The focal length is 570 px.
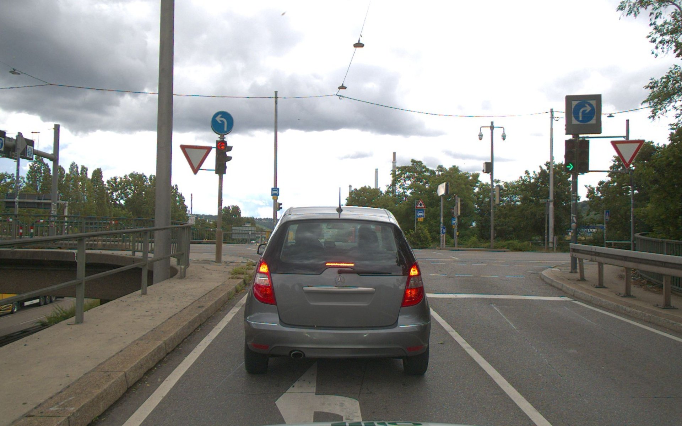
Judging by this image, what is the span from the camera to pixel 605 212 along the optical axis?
42996mm

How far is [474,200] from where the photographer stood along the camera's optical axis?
178 ft

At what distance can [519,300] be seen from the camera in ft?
34.7

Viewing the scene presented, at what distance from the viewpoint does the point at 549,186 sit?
1974 inches

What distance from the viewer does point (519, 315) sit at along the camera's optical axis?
913 centimetres

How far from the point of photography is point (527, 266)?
19.0 metres

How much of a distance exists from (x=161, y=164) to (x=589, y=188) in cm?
4902

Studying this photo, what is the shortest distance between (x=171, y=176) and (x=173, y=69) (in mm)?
2068

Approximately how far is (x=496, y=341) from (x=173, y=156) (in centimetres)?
746

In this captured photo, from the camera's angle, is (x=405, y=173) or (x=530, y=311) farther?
(x=405, y=173)

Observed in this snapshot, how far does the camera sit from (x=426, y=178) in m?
71.7

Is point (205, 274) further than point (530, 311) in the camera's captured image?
Yes

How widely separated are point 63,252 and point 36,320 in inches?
1477

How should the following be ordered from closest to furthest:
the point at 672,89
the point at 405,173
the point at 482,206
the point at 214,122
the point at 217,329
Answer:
the point at 217,329, the point at 214,122, the point at 672,89, the point at 482,206, the point at 405,173

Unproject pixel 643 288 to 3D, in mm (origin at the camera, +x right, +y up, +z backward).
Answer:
(6018, -1531, -11625)

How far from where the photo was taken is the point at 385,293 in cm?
506

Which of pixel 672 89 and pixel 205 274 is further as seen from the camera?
pixel 672 89

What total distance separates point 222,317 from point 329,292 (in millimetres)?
3796

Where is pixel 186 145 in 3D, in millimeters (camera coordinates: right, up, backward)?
(-4207, 1598, -15056)

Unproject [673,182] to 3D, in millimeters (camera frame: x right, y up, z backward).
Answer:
(8469, 667, -14860)

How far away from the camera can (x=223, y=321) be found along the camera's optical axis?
789 cm

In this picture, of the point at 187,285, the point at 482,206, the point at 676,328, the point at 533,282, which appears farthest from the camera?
the point at 482,206

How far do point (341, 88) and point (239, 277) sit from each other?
22.6m
